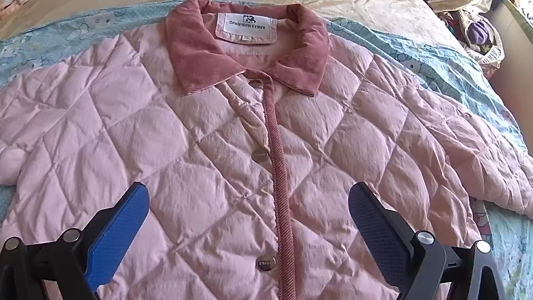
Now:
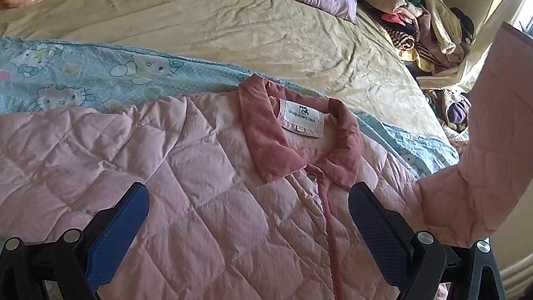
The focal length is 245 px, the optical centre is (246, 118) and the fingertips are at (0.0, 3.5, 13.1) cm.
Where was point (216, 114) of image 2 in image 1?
[141, 39]
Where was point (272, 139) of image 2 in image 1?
[200, 49]
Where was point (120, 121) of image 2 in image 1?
[56, 68]
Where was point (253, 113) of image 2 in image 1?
[178, 28]
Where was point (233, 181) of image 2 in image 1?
[152, 98]
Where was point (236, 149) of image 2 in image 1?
[158, 66]
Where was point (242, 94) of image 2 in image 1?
[170, 15]
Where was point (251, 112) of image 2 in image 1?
[176, 27]
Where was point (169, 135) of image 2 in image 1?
[95, 68]
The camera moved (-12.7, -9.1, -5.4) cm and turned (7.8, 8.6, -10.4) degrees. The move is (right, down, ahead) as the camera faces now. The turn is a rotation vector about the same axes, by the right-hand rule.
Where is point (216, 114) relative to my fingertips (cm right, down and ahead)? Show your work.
Match in image 1: (141, 39)
Lens distortion: too large to triangulate
Depth by eye ~ 34.7 cm
Right of the camera = (x - centre x) * depth / focal length = (216 - 246) * 34.7 / 245 = -4.2 cm
Down from the camera = (y - centre y) * depth / focal length = (114 - 118) * 34.7 / 245 = -0.6 cm
From the fingertips = (right, down, depth) - fingertips = (-4.2, -0.6, 34.7) - (0.0, 3.5, 13.1) = (-4.2, -4.1, 21.6) cm
Between the fingers? no
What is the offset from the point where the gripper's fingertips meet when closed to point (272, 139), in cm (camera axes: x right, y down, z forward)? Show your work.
Match in image 1: (200, 49)
Lens distortion: small
Corrected for the turn = (200, 49) rotated by (-7.8, -8.6, 10.4) degrees = (173, 71)
Shift in x = 173 - 272 = -99 px
Pixels from centre = 173 - 246 = -73 px
Depth = (focal length * move right - pixels from centre * move ahead) / shift = (245 * (-12.7) - (-73) * (-5.4)) / (-99) = (-3111.5 - 394.2) / (-99) = -3505.7 / (-99) = 35.4 cm
Right of the camera = (x - centre x) * depth / focal length = (272 - 246) * 35.4 / 245 = 3.8 cm
Down from the camera = (y - centre y) * depth / focal length = (139 - 118) * 35.4 / 245 = 3.0 cm
From the fingertips = (right, down, depth) - fingertips = (3.8, 3.0, 35.4) - (0.0, 3.5, 13.1) = (3.8, -0.5, 22.3) cm
Between the fingers? no
